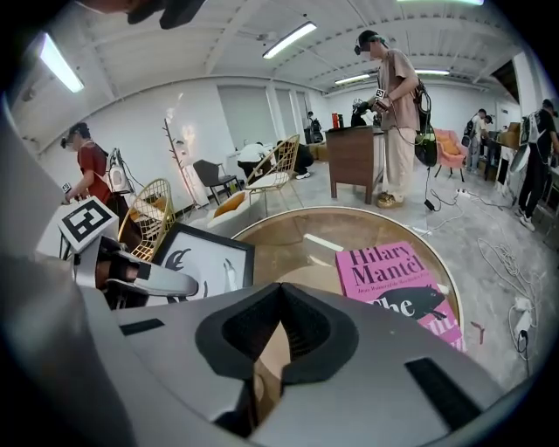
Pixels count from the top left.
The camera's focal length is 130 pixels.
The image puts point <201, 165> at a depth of 62 inches.
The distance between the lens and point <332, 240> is 19 inches.
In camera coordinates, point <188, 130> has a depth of 81 inches.
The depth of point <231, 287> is 7 inches.
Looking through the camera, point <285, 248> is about 21 inches away.
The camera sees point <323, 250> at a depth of 20 inches.
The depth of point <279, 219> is 20 inches.
